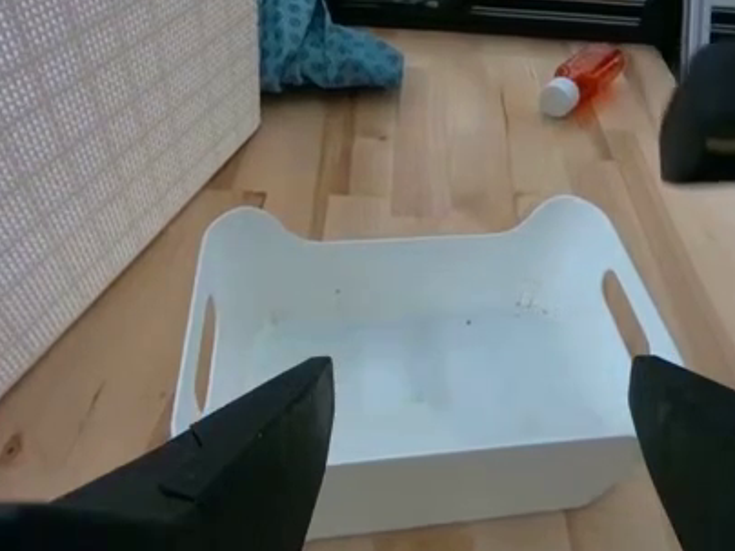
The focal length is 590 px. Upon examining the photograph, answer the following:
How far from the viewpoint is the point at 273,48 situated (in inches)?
19.00

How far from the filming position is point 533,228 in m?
0.309

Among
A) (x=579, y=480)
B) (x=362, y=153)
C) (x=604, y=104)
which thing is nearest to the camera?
(x=579, y=480)

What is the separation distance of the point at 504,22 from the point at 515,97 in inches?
5.21

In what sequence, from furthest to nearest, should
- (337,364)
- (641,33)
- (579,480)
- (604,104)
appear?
(641,33) → (604,104) → (337,364) → (579,480)

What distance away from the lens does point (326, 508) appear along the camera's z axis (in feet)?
0.749

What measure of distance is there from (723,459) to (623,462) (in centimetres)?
16.8

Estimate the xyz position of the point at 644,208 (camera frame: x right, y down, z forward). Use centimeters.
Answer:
(20.5, -5.0, 41.5)

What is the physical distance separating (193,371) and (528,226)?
180mm

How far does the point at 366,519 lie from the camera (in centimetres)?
24.3

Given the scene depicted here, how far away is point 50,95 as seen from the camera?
27.7cm

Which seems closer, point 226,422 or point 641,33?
point 226,422

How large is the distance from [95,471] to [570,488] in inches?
8.52

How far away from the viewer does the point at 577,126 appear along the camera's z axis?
1.614 feet

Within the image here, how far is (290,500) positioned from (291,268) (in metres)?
0.237

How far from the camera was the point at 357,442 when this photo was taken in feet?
0.955

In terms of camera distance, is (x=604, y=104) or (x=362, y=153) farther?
(x=604, y=104)

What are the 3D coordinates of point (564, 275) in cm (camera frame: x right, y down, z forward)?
(11.0, 0.0, 31.8)

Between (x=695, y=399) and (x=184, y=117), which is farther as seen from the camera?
(x=184, y=117)

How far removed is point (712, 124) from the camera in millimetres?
143

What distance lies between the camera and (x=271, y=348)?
33.0 centimetres

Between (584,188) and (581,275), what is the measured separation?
15.5 cm

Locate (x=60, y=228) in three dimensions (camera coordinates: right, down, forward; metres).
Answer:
(-0.151, -0.024, 0.310)
